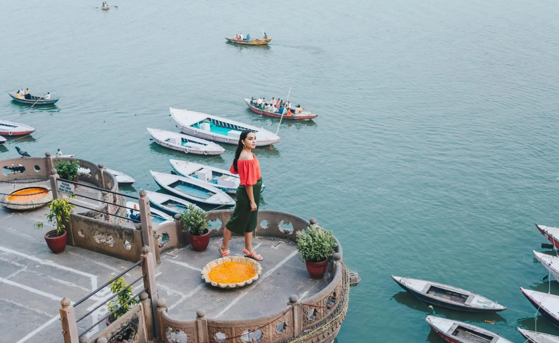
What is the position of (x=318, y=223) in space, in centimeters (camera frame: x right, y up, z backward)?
(243, -324, -3733)

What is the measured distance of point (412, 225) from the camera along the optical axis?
37570 millimetres

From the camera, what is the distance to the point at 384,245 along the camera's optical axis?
35.5m

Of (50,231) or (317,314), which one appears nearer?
(317,314)

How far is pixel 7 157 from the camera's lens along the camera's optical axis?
5034cm

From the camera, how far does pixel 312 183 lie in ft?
144

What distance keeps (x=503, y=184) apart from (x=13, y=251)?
34.7 metres

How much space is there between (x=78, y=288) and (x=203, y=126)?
36488 mm

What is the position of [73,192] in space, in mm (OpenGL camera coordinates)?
(-6439, -653, -18571)

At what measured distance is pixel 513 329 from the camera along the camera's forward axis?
93.7 ft

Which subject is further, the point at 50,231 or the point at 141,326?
the point at 50,231

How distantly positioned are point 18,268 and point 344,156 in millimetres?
33800

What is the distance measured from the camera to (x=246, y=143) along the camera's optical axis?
53.8ft

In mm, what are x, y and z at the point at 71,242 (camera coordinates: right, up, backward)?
(-6618, -2242, -18865)

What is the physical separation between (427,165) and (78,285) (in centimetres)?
3413

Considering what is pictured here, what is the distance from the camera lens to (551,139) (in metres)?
51.0

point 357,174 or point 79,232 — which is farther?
point 357,174

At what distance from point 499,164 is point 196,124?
2586 cm

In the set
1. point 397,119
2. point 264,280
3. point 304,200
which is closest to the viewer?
point 264,280

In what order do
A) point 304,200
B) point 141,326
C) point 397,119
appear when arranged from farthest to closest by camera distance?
point 397,119
point 304,200
point 141,326

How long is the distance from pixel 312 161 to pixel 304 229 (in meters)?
29.6

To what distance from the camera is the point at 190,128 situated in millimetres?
52531

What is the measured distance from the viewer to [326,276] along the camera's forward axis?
1714 centimetres
